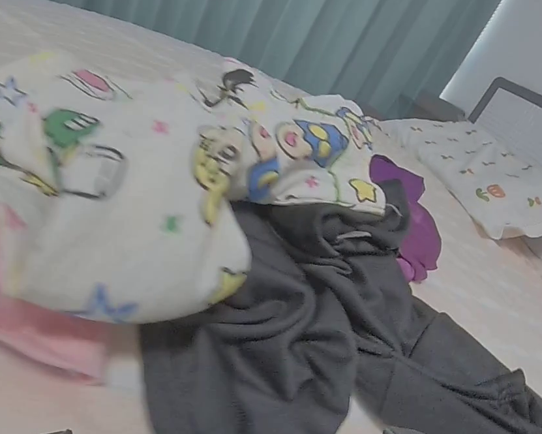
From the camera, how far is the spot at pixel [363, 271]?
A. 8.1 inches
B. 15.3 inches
A
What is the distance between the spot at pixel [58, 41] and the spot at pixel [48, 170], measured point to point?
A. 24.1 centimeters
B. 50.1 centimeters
B
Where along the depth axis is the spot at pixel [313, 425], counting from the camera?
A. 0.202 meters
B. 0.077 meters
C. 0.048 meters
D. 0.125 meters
D
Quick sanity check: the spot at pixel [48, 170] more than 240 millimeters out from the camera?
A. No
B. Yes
A
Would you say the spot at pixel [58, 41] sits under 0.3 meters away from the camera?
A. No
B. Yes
A
